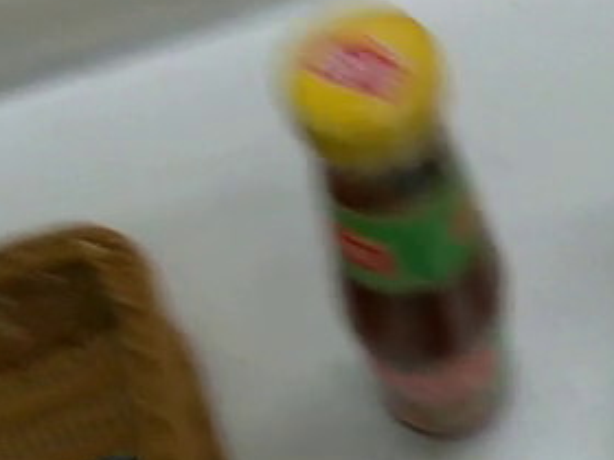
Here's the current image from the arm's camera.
Does the width of the bright round cap at [365, 71] exceed 0.02 meters?
Answer:
yes
Which one is closer to the lens, the sauce bottle at [419, 261] or the bright round cap at [365, 71], in this image?
Answer:
bright round cap
